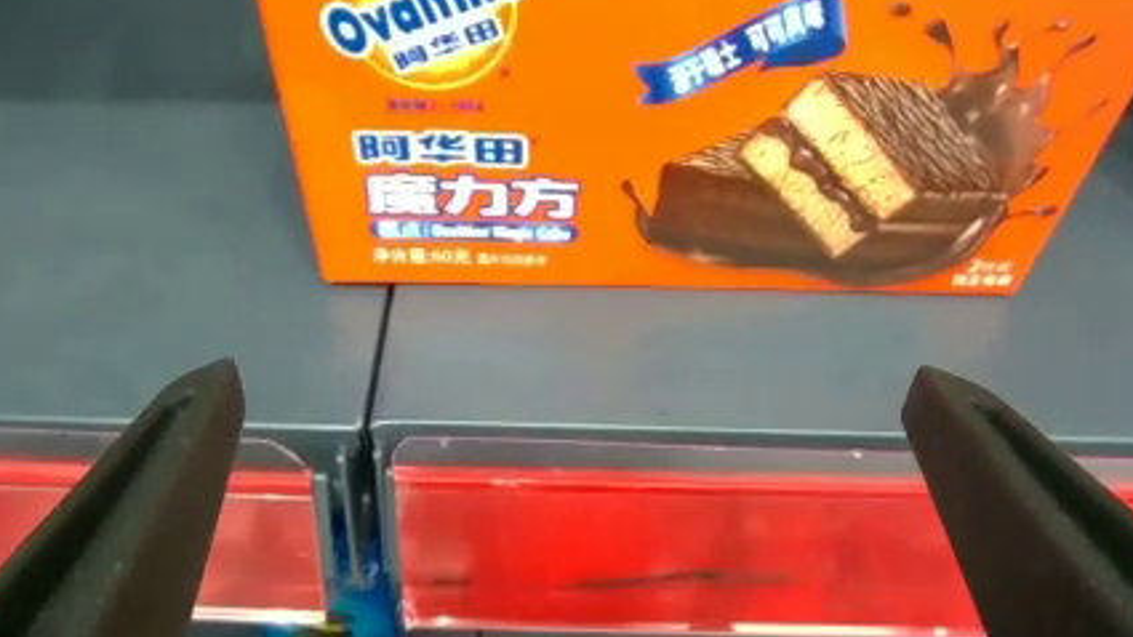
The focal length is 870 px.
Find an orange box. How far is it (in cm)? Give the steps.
Pixel: (673, 113)
Opposite edges: (286, 115), (1118, 115)
Apparent size = 1118 - 286 = 832 px
True size ≈ 17.6 cm
Distance from the camera = focal length · true size / apparent size = 870 · 17.6 / 832 = 18.4 cm
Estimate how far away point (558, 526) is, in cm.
19.2
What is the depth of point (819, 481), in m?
0.18
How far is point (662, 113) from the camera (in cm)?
18.6
